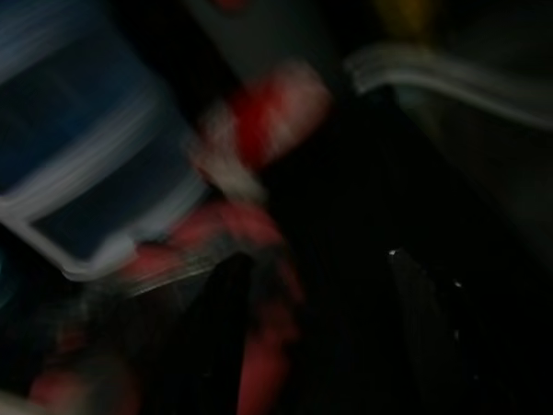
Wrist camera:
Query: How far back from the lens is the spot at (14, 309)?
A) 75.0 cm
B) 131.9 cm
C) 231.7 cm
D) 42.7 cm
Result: D
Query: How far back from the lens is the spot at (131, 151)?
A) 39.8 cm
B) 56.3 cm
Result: A
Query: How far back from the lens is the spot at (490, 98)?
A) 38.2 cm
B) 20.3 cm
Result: A
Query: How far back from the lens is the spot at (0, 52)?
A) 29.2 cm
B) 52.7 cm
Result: A
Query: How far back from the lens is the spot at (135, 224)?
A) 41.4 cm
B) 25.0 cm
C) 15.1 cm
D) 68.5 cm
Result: A
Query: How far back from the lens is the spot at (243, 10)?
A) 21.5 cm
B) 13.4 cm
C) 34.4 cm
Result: C
